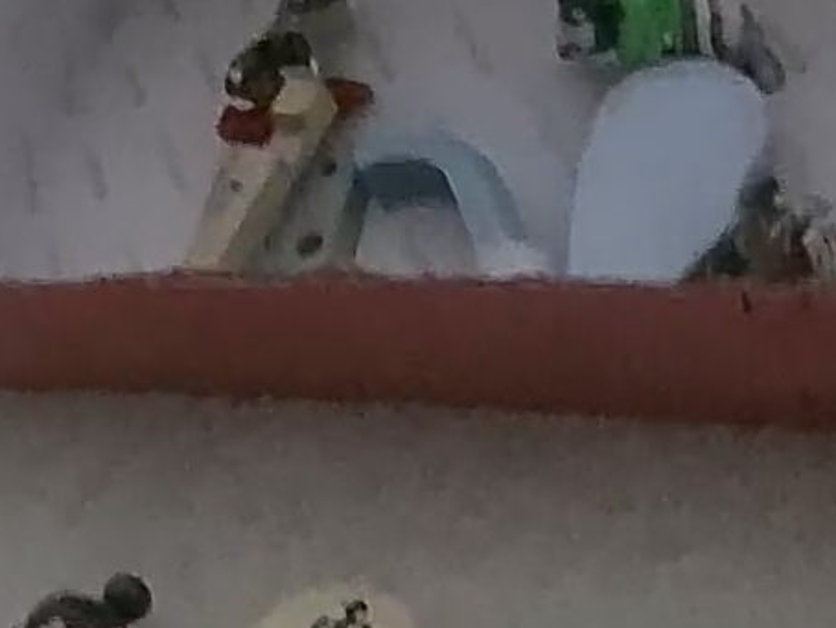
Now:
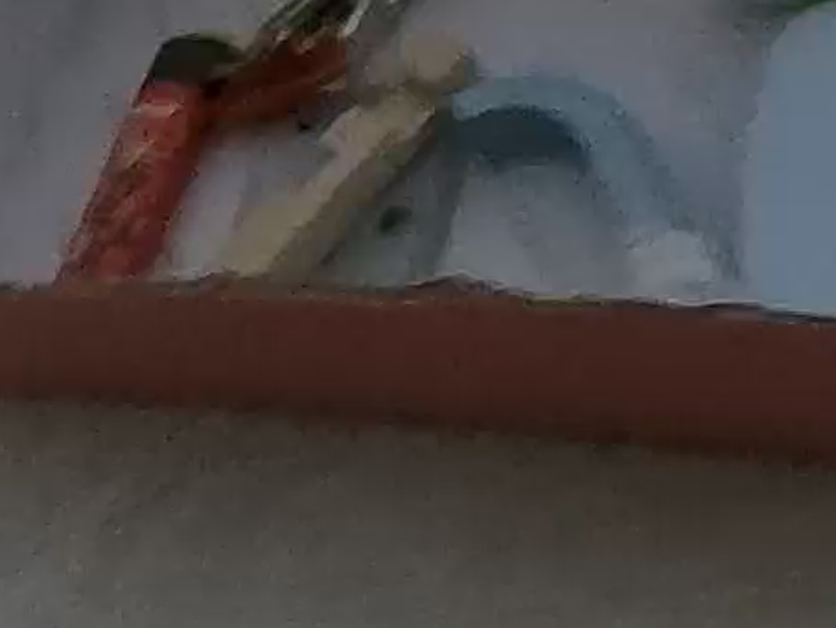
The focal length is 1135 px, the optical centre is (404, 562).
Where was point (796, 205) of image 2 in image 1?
[612, 219]
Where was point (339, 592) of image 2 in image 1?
[257, 512]
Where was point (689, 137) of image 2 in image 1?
[541, 175]
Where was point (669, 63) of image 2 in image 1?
[530, 119]
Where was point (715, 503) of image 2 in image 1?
[544, 442]
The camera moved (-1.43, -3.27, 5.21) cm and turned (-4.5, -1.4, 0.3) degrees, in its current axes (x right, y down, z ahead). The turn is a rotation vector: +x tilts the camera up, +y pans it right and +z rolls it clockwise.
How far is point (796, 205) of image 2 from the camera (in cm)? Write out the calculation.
Match in image 1: (612, 219)
Lens distortion: too large to triangulate
Depth ≈ 16.9 cm
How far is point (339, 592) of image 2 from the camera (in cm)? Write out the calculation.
Match in image 1: (257, 512)
Lens distortion: small
Without the rotation = (257, 512) rotated by (4.5, 1.4, -0.3) degrees = (284, 423)
Disparity in y = 423 − 592 = -169 px
Pixels from centre = 423 − 562 = -139 px
Depth = (focal length × move down − pixels from centre × move ahead) / disparity = (1135 × (-3.27) − (-139) × 5.21) / (-169) = (-3711.45 − (-724.19)) / (-169) = -2987.26 / (-169) = 17.7 cm
